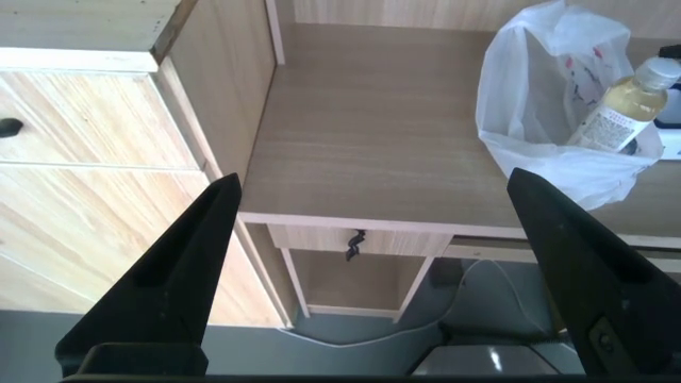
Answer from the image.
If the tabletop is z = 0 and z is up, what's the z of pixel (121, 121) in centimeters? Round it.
~18 centimeters

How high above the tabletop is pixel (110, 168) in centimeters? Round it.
~10 centimeters

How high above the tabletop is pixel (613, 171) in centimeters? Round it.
~8 centimeters

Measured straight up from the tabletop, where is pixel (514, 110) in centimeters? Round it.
~5 centimeters

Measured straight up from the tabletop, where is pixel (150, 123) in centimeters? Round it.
~18 centimeters

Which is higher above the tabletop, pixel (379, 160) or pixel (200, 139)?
Pixel (200, 139)

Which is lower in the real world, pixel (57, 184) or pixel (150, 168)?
Pixel (57, 184)

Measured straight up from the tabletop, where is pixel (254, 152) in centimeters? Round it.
~0 centimeters

